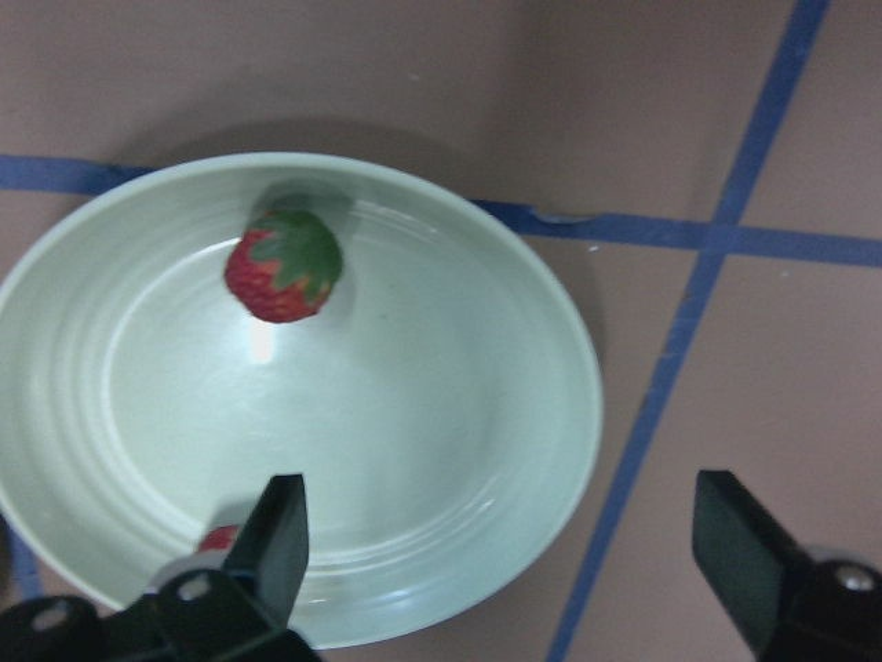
Aligning the claw with the strawberry at 283,269 in the end effector's frame takes 6 centimetres left and 5 centimetres up.
The lateral offset of the plate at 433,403 from the gripper fingertips is 2 centimetres left.
In the pointing direction, the distance still to close between the jaws and the plate is 7 centimetres.
